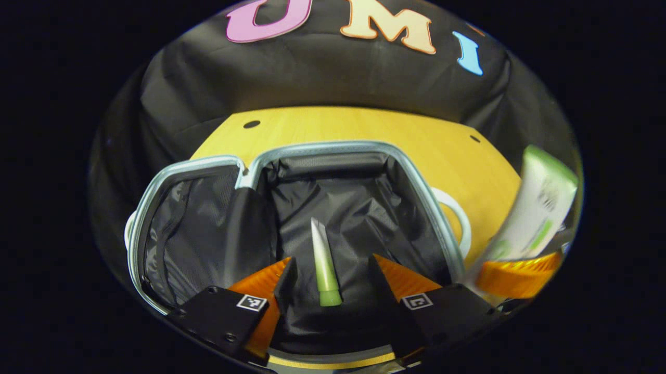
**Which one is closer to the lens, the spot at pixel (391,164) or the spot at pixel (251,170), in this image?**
The spot at pixel (251,170)

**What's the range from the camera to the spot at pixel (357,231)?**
9.1 inches

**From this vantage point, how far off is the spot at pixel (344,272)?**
7.5 inches

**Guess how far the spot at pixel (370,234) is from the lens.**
9.0 inches

